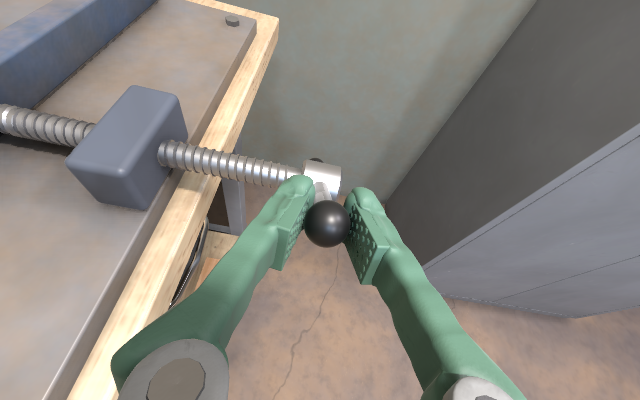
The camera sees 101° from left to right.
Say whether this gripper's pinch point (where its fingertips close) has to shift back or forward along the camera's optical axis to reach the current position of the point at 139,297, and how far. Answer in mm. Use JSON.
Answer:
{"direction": "forward", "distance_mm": 40}

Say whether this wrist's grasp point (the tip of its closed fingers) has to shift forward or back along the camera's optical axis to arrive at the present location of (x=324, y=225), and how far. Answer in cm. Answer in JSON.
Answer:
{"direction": "back", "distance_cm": 2.4}

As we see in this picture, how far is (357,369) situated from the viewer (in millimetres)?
972

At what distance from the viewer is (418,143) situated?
1053 millimetres

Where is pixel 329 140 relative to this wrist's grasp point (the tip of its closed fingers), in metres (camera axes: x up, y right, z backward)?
(0.247, 0.036, -0.954)

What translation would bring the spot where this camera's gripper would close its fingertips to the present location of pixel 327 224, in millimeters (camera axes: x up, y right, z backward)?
(-7, 0, 24)

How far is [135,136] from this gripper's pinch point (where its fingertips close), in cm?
13.0

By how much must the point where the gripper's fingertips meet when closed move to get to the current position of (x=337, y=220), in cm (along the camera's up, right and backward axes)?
(-0.6, 0.4, 2.3)

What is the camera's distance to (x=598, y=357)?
1.185 m

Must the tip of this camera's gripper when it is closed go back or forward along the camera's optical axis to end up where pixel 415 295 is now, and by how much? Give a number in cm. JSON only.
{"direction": "back", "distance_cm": 5.1}

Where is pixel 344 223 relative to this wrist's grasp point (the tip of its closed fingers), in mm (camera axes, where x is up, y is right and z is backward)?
(-7, 7, 21)

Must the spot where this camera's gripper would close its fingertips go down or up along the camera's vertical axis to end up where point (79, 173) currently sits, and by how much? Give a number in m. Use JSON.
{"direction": "up", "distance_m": 0.019}

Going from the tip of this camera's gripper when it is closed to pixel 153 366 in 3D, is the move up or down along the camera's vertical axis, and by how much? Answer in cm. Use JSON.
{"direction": "down", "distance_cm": 2.8}

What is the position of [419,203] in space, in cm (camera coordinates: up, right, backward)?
(-1.4, 38.5, -102.7)

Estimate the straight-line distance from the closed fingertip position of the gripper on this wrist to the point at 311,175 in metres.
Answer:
0.056

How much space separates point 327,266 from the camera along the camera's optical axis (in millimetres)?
1164

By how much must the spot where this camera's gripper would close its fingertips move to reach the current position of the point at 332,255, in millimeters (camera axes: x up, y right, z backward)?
(-247, 53, -1061)

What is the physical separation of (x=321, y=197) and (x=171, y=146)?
0.118m
